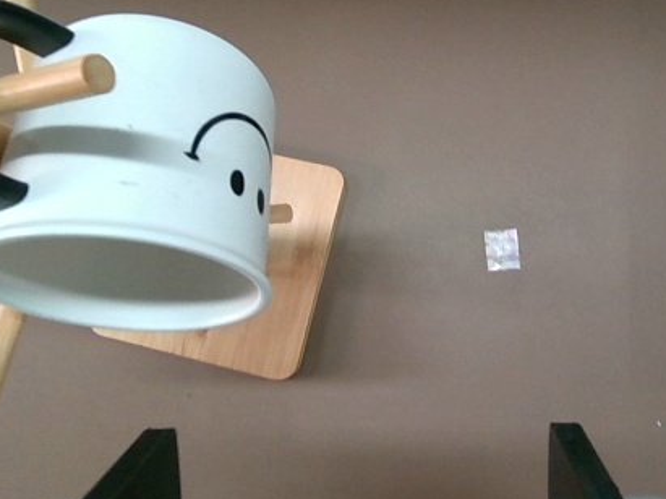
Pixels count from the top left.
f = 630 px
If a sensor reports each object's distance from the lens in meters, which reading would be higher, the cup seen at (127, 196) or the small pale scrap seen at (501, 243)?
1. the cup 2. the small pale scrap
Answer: 2
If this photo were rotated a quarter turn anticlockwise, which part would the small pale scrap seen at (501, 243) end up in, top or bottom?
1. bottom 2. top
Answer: 2
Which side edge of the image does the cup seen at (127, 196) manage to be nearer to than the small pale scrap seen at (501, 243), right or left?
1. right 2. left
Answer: 2
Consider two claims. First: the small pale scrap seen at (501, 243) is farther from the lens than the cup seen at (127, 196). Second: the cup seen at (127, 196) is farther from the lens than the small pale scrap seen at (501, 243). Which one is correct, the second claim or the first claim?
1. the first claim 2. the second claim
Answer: 1
